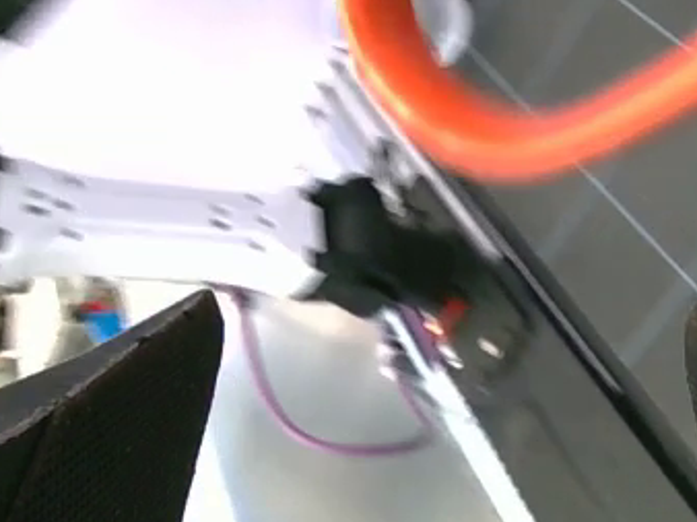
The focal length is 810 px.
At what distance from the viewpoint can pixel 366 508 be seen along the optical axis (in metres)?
0.72

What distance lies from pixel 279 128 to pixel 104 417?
81.2 cm

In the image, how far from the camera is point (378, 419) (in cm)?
72.0

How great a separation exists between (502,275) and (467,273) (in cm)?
3.7

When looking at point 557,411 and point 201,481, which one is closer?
point 557,411

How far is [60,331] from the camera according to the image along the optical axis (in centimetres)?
125.8

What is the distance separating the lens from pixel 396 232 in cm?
60.3

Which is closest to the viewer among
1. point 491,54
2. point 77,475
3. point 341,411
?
point 77,475

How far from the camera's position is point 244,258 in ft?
1.76

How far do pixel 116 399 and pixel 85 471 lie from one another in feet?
0.03

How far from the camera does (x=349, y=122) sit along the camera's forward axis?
2.707 ft

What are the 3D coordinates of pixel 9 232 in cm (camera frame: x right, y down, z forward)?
(-18.4, -1.7, 47.3)

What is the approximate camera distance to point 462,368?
2.053 ft

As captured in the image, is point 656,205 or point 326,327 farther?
point 326,327

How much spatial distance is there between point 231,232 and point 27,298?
1025 millimetres

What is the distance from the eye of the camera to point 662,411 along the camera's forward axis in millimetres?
478

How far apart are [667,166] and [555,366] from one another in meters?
0.16

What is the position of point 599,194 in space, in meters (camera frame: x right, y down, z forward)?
(0.173, -0.045, 0.539)

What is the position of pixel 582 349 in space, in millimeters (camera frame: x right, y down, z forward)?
(160, 61, 541)

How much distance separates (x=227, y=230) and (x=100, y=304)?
0.70 metres

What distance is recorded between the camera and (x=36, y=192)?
1.595ft

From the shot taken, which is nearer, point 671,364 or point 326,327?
point 671,364

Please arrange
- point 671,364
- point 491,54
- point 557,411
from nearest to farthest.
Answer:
1. point 671,364
2. point 557,411
3. point 491,54
